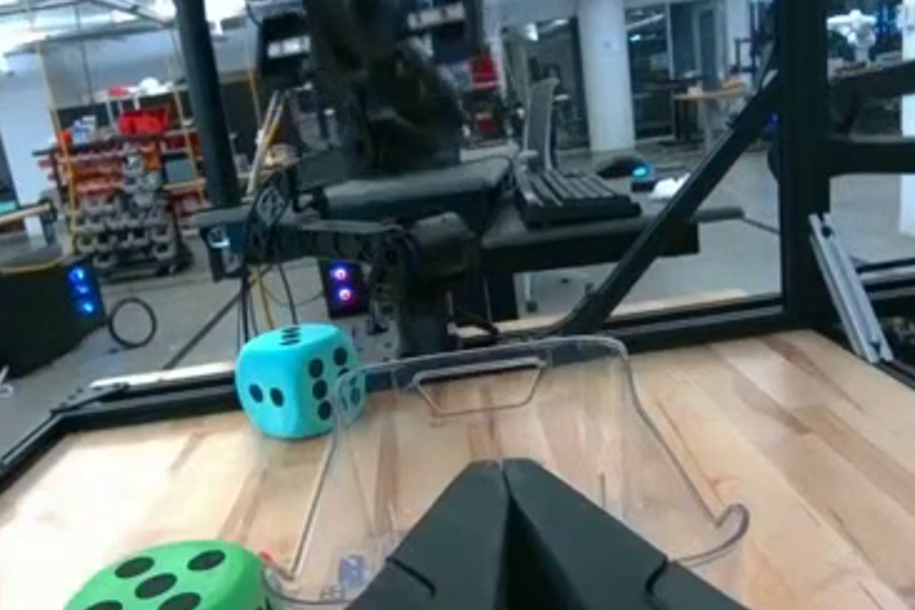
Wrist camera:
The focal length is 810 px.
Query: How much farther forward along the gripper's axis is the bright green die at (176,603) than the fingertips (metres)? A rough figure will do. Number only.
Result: 0.17
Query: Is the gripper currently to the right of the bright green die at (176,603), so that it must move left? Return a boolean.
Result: True
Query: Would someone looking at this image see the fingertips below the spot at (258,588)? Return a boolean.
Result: False
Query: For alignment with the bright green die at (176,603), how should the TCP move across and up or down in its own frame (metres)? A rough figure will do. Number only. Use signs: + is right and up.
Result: -0.11, -0.15
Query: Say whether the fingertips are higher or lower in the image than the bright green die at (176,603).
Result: Higher
